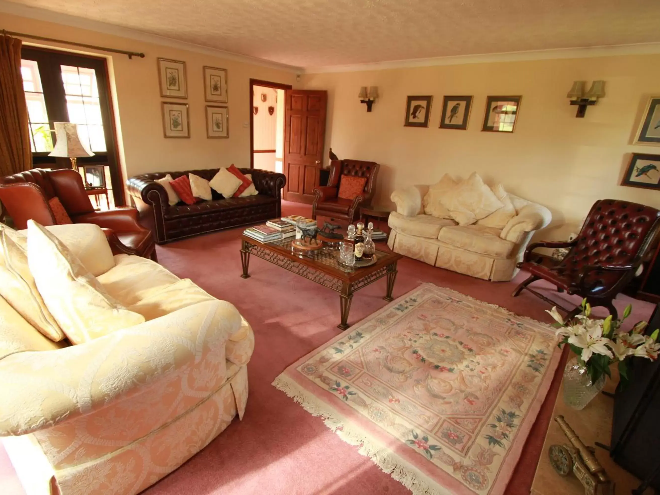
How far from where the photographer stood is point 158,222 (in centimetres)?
394

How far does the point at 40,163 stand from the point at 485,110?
5.66 metres

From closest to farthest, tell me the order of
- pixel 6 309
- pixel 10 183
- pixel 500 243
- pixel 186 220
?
pixel 6 309 → pixel 10 183 → pixel 500 243 → pixel 186 220

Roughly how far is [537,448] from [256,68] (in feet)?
19.7

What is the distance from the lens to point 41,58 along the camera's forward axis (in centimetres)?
361

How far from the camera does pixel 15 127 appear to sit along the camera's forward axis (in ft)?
10.8

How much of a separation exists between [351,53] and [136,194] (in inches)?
137

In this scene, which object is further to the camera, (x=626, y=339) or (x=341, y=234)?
(x=341, y=234)

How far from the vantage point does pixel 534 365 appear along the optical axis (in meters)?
2.33

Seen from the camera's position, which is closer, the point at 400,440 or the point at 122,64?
the point at 400,440

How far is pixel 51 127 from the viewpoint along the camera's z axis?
12.4 feet

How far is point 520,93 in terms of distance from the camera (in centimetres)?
426

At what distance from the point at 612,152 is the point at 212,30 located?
15.7 feet

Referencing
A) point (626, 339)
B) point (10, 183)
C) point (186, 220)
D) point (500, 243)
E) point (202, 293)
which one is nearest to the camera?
point (626, 339)

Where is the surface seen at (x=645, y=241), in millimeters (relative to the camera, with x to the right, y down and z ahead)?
(2500, -44, 2712)

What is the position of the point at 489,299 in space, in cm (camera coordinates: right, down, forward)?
(153, 50, 324)

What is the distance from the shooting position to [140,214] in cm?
409

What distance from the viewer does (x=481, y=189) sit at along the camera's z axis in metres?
4.11

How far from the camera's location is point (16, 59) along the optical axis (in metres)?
3.21

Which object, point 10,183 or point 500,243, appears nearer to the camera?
point 10,183

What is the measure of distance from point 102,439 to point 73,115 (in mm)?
4349

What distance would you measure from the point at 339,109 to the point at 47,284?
18.1 ft

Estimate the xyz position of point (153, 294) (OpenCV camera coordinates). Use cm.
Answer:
(-106, 28, 194)
